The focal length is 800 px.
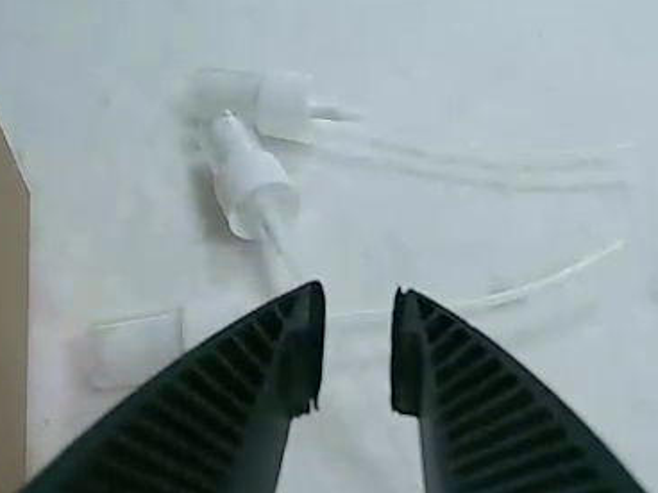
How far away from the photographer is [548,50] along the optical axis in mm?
298

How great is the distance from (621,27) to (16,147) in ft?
0.742

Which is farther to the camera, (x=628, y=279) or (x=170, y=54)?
(x=170, y=54)

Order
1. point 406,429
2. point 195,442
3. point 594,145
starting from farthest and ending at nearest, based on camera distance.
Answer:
point 594,145, point 406,429, point 195,442

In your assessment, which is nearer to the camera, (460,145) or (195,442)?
(195,442)

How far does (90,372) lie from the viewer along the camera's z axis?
224 millimetres

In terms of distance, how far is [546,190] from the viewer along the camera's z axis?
0.258 m

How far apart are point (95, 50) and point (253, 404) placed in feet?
0.745

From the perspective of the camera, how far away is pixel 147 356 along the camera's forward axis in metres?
0.226

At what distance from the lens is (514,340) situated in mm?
227

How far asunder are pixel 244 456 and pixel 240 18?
0.788 feet

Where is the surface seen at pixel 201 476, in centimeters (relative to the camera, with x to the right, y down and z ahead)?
(-1.5, 2.6, 9.6)

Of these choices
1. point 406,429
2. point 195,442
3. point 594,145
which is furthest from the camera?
point 594,145

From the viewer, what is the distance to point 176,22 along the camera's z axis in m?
0.311

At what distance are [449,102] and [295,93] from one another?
58mm

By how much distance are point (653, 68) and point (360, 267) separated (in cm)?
14.2

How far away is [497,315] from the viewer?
232 millimetres

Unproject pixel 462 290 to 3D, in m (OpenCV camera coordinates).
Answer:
(0.039, 0.013, 0.236)

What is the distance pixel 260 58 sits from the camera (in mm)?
298

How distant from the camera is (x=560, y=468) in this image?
0.094 metres

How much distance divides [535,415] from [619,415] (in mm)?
122

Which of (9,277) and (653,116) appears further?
(653,116)

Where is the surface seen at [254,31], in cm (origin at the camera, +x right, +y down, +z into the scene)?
(-2.9, -8.3, 30.7)
